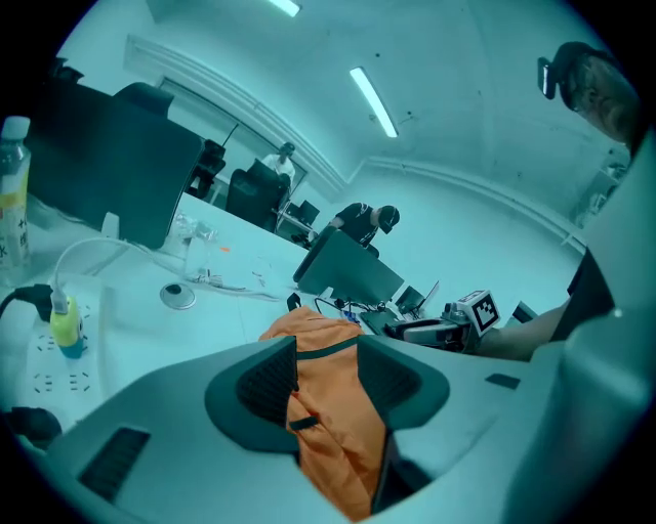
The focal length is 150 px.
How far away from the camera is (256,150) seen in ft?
8.376

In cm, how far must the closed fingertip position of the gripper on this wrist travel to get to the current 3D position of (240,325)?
23.9

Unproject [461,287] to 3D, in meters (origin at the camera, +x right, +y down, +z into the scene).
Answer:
(1.746, 0.331, 1.632)

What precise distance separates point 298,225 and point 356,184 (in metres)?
1.621

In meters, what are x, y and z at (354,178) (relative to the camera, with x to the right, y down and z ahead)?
(0.628, -1.970, 3.372)

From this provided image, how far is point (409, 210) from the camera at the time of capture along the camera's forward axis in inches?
93.21

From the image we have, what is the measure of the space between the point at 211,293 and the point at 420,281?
7.589 ft

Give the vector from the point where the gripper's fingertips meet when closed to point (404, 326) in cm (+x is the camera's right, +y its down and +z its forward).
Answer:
(14.3, 7.6, 16.4)

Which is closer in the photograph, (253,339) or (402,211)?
(253,339)

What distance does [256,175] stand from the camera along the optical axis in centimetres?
111.0

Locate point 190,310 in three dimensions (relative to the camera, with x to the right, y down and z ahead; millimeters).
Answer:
(-236, 85, 208)

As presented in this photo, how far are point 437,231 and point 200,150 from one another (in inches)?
103.00

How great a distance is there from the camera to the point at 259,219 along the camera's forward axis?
1.332m

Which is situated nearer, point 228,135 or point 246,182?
point 246,182

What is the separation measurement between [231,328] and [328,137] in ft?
11.663

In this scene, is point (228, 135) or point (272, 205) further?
point (228, 135)

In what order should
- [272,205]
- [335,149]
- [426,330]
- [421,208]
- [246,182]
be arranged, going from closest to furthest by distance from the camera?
[426,330] < [246,182] < [272,205] < [421,208] < [335,149]

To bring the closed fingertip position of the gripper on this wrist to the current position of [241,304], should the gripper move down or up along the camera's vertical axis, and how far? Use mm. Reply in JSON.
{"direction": "down", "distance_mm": 41}

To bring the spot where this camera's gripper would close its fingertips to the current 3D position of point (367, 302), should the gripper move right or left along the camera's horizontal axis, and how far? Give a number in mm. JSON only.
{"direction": "right", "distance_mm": 217}

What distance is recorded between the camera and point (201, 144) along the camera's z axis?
0.677 feet

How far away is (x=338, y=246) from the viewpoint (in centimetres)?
49.6

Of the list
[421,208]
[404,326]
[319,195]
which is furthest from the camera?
[319,195]

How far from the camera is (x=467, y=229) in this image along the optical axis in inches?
68.34

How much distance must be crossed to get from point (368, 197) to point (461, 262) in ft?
6.809

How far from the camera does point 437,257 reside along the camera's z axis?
1929mm

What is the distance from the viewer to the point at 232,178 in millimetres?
952

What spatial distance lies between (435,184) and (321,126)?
7.827ft
